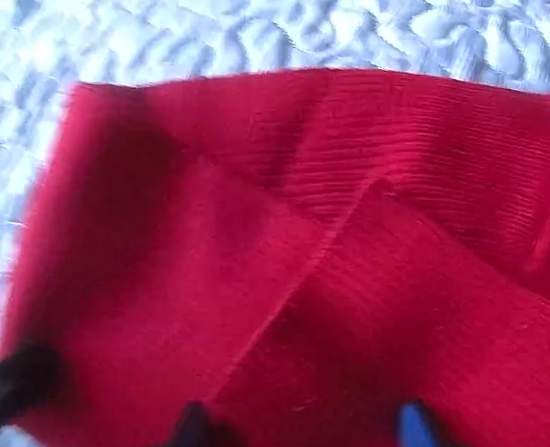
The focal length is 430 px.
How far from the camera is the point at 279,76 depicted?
0.156 metres

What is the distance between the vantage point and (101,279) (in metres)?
0.132

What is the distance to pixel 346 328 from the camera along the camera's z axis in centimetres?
11.5

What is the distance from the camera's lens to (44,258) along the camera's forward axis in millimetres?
128

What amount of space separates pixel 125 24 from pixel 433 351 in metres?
0.206

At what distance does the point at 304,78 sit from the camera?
6.06 inches

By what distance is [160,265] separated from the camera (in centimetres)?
13.5

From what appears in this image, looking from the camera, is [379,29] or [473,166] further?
[379,29]

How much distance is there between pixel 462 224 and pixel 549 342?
0.152 feet

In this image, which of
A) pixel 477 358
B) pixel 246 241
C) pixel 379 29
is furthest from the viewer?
pixel 379 29

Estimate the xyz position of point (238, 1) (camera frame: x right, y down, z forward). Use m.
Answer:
(-0.019, -0.108, 0.188)

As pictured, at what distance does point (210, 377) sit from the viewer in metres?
0.120

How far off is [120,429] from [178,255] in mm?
59

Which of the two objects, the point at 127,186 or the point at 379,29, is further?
the point at 379,29

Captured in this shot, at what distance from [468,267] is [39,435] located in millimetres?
149

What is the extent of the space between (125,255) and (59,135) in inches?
2.02

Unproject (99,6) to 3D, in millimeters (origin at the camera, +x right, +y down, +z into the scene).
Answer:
(-100, -129, 211)

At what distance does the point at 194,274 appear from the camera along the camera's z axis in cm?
13.3

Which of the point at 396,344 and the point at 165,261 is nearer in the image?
the point at 396,344

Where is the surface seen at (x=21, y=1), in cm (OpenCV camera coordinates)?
(-18.1, -16.9, 24.1)

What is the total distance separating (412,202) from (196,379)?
0.282 ft

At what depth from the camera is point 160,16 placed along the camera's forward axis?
19.5 centimetres

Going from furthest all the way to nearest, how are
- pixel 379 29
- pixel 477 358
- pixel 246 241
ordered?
1. pixel 379 29
2. pixel 246 241
3. pixel 477 358
